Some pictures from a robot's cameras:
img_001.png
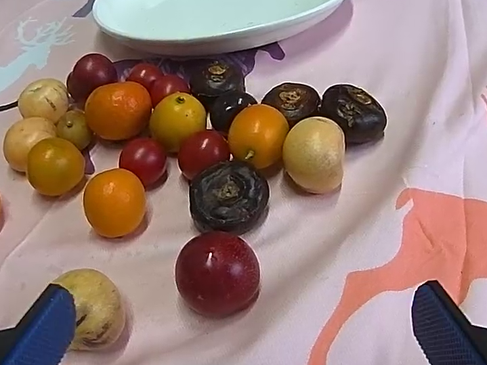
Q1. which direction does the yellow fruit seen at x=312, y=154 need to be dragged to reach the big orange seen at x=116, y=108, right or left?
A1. Left

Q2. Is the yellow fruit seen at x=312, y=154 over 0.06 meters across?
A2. No

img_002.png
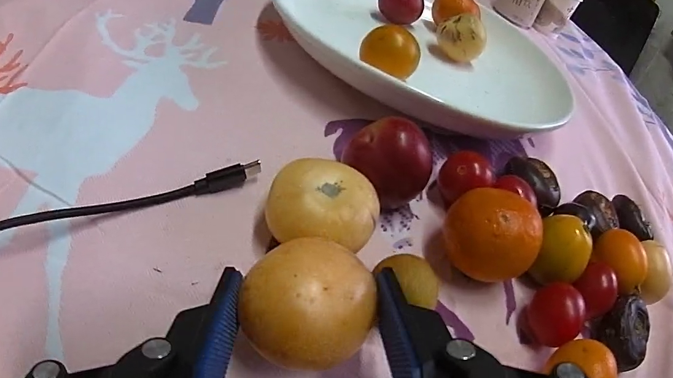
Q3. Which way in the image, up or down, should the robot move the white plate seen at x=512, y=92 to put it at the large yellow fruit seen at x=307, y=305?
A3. Down

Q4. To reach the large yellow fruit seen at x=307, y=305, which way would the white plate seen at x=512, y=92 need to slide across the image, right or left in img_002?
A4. Left

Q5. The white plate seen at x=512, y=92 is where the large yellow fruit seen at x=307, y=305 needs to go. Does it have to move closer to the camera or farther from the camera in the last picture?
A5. Farther

